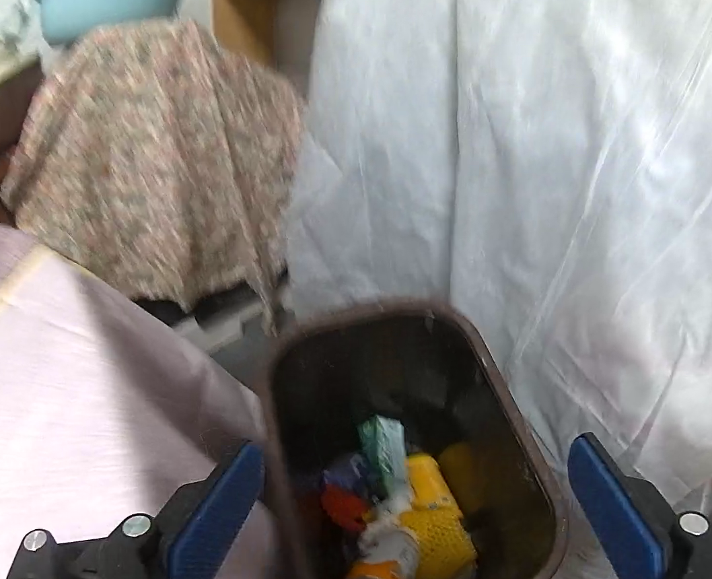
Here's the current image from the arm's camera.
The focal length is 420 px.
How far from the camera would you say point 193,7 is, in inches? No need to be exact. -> 34 in.
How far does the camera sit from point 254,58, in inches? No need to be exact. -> 41 in.
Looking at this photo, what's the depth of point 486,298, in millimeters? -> 406 mm.
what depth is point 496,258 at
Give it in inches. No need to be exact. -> 15 in.
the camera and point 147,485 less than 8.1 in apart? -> Yep.
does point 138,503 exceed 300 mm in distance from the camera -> Nope.
